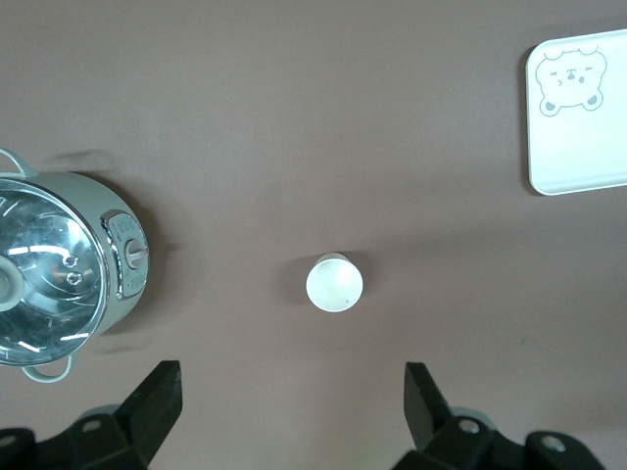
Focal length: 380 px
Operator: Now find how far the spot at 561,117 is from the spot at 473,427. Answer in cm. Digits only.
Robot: 60.8
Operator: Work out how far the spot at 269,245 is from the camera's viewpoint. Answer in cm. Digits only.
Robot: 59.9
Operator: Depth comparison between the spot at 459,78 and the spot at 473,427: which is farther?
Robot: spot at 459,78
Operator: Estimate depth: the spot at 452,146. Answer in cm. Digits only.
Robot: 57.1
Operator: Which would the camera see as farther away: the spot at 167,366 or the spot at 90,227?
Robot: spot at 90,227
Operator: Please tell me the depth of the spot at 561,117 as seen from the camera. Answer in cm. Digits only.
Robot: 56.1
